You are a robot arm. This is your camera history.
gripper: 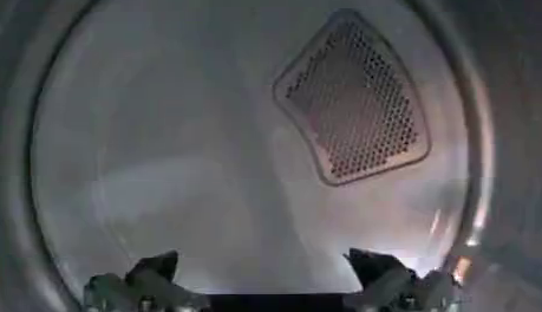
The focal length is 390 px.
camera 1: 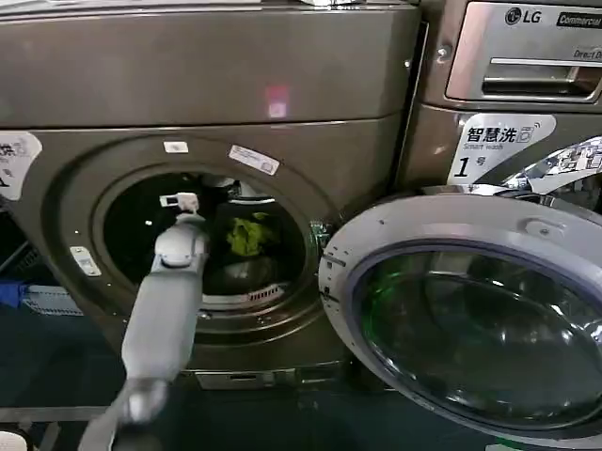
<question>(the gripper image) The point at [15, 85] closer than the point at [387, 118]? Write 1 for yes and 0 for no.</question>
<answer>1</answer>
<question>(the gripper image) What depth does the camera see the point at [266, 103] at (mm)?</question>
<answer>504 mm.</answer>
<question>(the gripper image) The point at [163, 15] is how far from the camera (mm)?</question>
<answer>466 mm.</answer>
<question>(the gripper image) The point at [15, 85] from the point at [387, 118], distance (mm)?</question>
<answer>458 mm.</answer>
